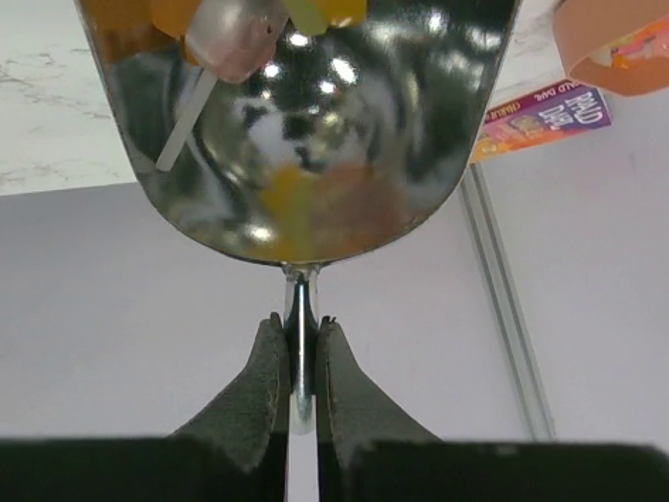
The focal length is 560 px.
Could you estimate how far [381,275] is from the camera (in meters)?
0.68

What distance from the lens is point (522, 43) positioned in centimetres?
40.8

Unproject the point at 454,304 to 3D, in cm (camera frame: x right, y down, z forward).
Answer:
(15.5, 6.9, 72.6)

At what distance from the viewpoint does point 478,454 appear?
0.03 m

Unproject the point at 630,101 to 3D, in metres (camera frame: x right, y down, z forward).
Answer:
(0.315, -0.160, 0.598)

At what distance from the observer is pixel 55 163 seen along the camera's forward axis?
403 millimetres

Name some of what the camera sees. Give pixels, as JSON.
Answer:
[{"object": "silver scoop", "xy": [302, 92]}]

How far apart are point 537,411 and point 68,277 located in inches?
23.32

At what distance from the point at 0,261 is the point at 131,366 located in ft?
0.50

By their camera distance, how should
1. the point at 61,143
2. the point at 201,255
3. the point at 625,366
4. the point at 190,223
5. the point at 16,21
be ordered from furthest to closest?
the point at 625,366 → the point at 201,255 → the point at 61,143 → the point at 16,21 → the point at 190,223

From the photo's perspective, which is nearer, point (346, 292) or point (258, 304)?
point (258, 304)

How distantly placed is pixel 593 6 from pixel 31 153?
0.37 meters

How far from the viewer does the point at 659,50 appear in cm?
44.1

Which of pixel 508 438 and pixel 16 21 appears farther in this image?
pixel 508 438

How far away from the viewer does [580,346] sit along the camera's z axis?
0.69 m

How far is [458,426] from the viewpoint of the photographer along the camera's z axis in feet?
2.26

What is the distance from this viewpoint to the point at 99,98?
322 mm

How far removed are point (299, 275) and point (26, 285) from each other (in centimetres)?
46.0
